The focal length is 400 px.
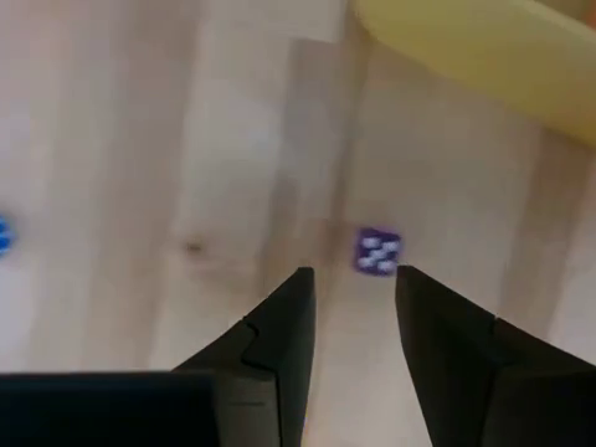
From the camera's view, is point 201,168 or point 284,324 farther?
point 201,168

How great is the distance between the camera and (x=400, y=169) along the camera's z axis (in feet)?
0.423

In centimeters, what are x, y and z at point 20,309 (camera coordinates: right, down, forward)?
(-9.7, 3.0, 14.9)

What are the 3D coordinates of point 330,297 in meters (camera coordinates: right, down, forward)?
(0.011, 0.025, 0.135)

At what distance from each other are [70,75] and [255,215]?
0.077 meters

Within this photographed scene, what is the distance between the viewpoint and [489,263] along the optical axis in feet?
0.421

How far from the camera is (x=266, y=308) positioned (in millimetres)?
81

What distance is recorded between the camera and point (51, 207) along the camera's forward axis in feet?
0.472

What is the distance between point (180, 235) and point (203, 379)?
10.8 centimetres

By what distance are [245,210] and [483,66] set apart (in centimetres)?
8.6

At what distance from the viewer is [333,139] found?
0.130 meters

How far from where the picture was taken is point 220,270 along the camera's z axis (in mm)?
139

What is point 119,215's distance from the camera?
141mm

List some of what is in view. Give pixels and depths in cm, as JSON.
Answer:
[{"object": "tiny purple die", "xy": [376, 250], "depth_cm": 12.9}]

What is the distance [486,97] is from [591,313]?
0.078 metres

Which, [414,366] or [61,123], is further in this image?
[61,123]

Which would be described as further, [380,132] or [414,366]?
[380,132]

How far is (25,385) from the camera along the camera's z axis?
0.124ft
